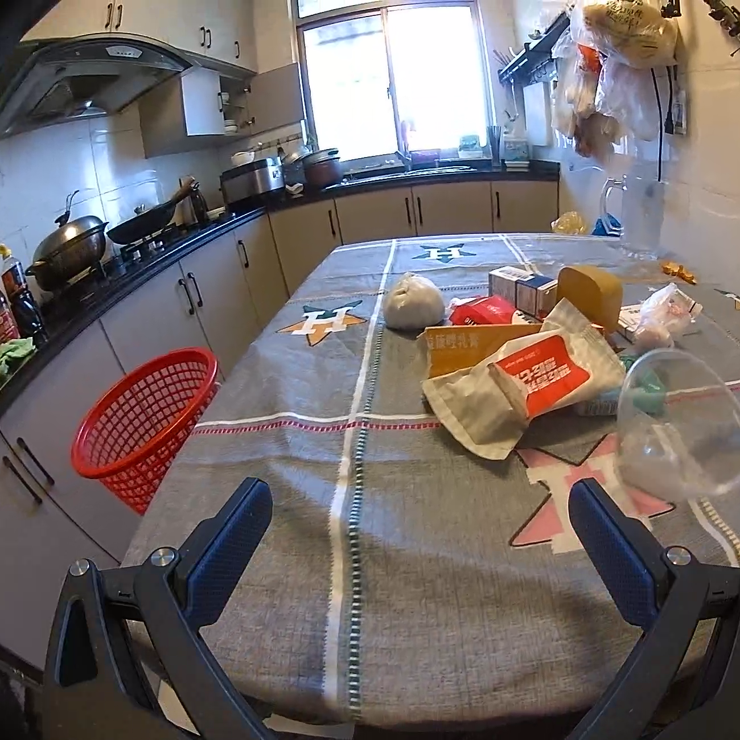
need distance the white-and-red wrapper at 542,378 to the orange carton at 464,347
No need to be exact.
about 6 cm
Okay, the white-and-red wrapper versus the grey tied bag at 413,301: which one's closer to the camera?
the white-and-red wrapper
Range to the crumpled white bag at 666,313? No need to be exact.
about 26 cm
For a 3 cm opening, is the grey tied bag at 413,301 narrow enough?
no
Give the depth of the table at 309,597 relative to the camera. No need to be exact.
about 14 cm
